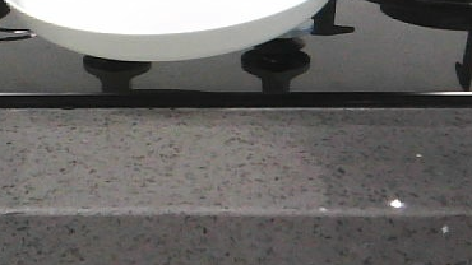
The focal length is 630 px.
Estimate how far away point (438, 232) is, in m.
0.232
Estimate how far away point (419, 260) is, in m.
0.237
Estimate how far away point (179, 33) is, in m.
0.255
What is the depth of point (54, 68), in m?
0.486
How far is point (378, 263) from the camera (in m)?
0.238
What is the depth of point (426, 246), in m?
0.234
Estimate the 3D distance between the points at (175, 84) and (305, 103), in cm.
56.1
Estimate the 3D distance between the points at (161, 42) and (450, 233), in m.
0.133
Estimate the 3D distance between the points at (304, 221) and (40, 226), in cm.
9.8
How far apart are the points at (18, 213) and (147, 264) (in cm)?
5.2
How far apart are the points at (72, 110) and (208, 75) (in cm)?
55.7
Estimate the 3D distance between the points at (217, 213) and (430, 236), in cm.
8.0
